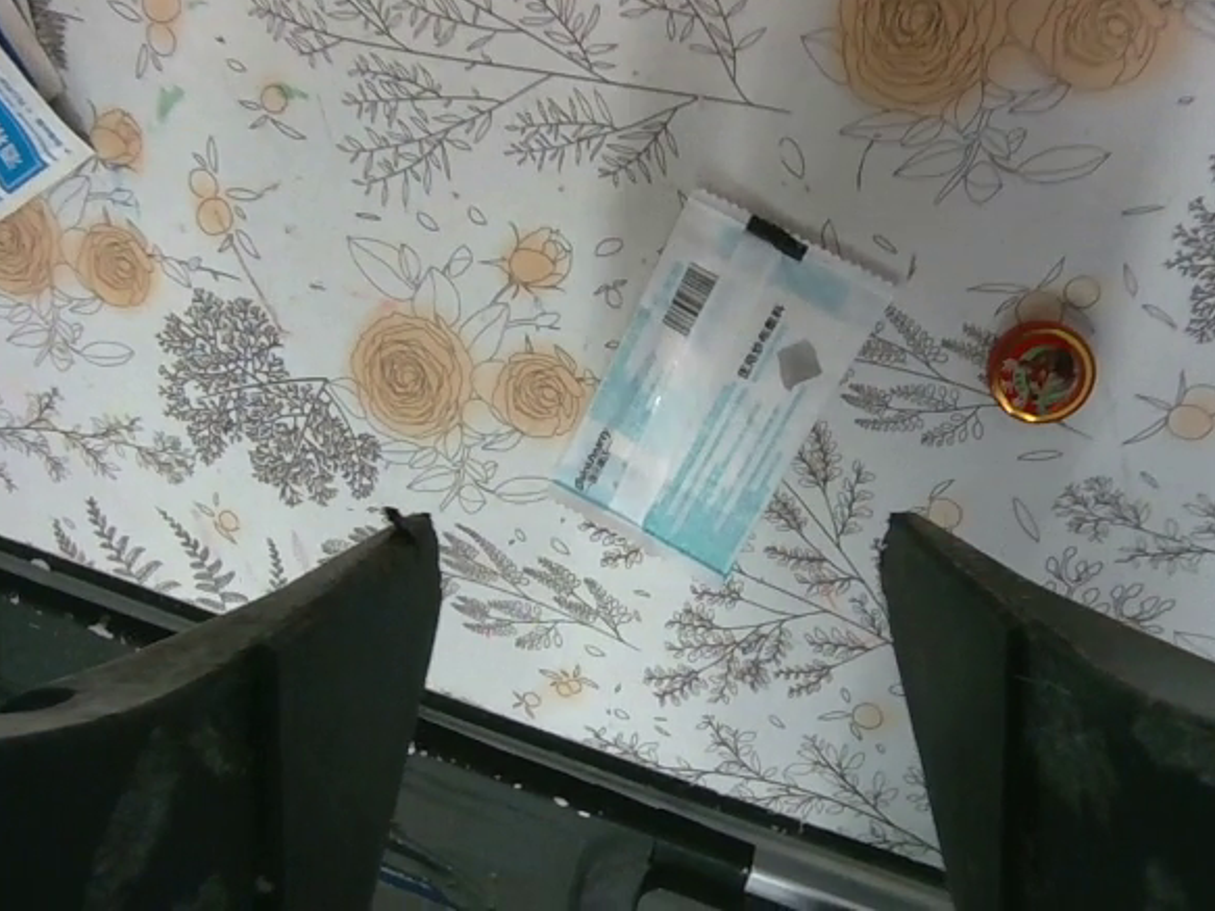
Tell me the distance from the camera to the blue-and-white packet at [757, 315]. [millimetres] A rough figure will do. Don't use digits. Two hundred forty-five millimetres
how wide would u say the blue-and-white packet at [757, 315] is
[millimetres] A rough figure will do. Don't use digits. Fifty-eight millimetres
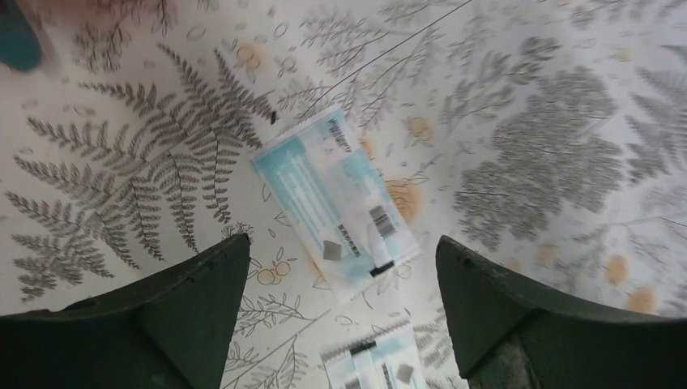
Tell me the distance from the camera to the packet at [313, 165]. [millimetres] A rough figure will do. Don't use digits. One hundred ninety-nine millimetres
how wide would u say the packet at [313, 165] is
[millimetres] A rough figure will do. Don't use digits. Fifty-eight millimetres
